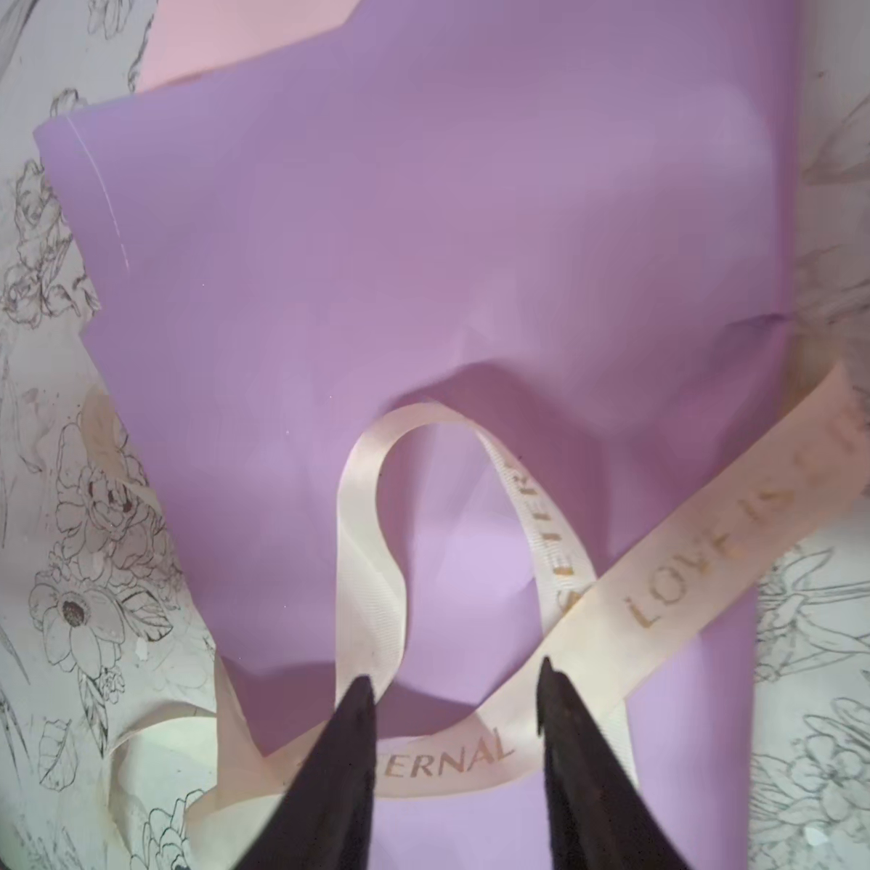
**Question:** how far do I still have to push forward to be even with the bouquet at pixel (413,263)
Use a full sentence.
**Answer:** Ignoring sideways offset, the bouquet at pixel (413,263) is ahead of the fingertips along the tool axis by 0.090m.

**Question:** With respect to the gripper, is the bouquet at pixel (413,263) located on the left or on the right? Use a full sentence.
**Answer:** To center on the bouquet at pixel (413,263), the arm must translate left.

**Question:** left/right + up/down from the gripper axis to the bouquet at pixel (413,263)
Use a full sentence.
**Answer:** The in-plane displacement from the gripper axis to the bouquet at pixel (413,263) amounts to 0.011m to the left and 0.061m up.

